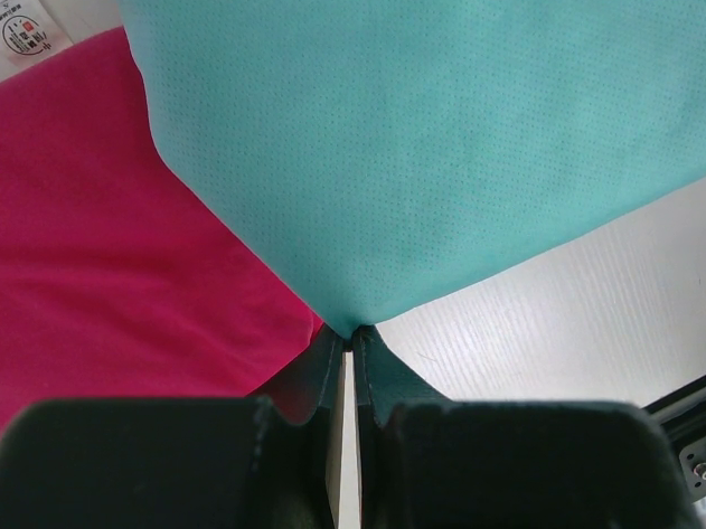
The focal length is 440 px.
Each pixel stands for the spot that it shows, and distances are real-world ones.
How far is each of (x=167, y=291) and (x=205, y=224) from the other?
37 mm

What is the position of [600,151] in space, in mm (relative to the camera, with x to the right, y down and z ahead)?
(80, -36, 140)

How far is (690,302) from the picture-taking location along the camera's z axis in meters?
0.304

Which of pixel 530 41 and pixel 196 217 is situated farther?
pixel 196 217

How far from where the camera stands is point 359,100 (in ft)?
0.417

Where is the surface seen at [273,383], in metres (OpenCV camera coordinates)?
(-0.016, 0.023, 0.086)

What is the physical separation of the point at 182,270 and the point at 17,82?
3.46 inches

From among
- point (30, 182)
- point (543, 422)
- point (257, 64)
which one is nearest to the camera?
point (543, 422)

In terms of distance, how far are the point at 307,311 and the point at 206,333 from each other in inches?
1.87

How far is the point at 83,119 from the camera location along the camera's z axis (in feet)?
0.519

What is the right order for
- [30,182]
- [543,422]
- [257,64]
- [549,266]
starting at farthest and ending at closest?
[549,266] → [30,182] → [257,64] → [543,422]

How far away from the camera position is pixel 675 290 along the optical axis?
297 millimetres

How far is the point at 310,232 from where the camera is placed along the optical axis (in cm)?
13.0

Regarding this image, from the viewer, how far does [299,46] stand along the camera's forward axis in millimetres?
124

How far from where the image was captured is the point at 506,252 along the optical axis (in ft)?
0.460

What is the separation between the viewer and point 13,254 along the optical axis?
178mm

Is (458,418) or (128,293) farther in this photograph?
(128,293)

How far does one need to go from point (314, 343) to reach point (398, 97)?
75 millimetres

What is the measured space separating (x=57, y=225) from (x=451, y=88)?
6.25 inches

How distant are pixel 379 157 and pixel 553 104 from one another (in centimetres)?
5.8

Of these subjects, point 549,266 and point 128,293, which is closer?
point 128,293

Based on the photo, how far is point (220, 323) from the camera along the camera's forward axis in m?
0.201

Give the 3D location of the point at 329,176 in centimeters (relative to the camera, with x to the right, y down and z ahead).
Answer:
(-0.7, -2.6, 12.8)
